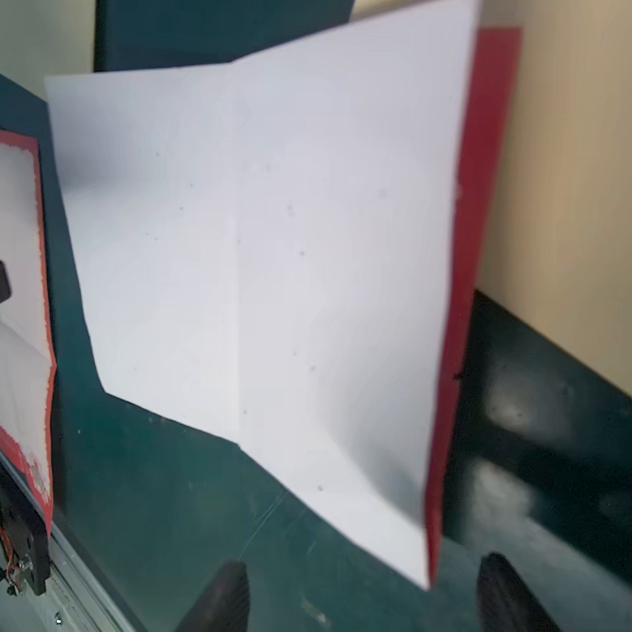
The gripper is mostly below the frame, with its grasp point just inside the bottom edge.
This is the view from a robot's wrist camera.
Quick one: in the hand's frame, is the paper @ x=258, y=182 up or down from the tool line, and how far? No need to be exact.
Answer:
Up 0.07 m
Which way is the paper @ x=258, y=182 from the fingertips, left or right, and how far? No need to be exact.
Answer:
Left 0.03 m
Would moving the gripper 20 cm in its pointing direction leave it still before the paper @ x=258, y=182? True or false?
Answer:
False
